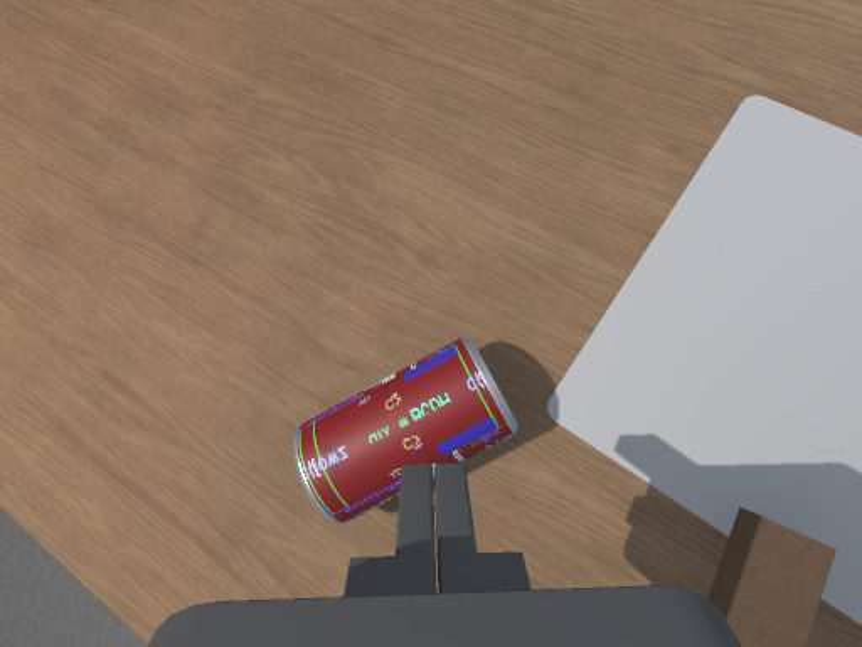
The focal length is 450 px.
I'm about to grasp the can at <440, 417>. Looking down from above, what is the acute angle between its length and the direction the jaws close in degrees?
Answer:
25
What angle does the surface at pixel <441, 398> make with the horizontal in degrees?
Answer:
5
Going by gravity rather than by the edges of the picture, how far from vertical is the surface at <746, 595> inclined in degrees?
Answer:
89
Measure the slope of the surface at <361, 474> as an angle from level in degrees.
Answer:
23
